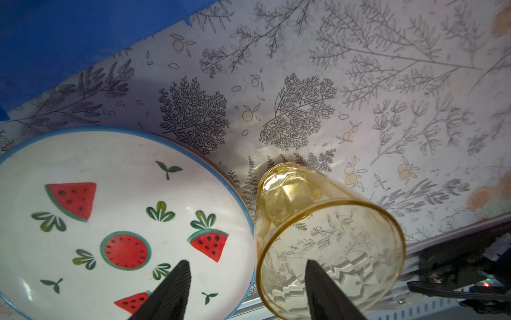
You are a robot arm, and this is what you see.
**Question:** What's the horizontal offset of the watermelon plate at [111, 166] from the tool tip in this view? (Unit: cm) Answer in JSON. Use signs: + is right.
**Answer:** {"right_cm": -9.7}

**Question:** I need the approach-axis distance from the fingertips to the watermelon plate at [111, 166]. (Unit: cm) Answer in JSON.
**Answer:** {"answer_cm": 5.5}

